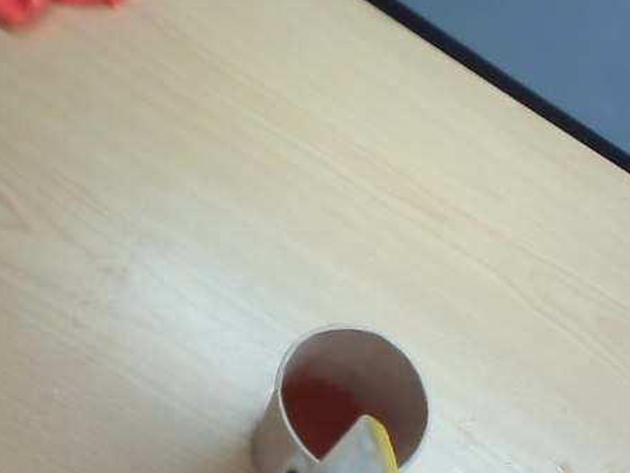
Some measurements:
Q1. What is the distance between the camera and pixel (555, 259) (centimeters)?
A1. 51.8 cm.

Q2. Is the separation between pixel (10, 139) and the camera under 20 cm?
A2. No.

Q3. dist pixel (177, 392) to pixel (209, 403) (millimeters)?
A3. 19 mm.

